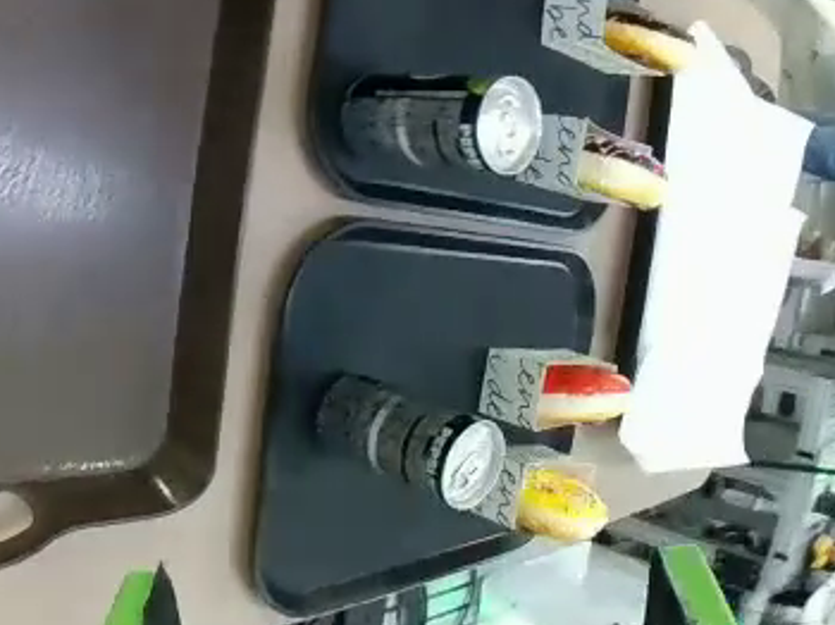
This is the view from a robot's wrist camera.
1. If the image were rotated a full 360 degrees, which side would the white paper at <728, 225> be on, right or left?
Right.
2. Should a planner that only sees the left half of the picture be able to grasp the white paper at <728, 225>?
No.
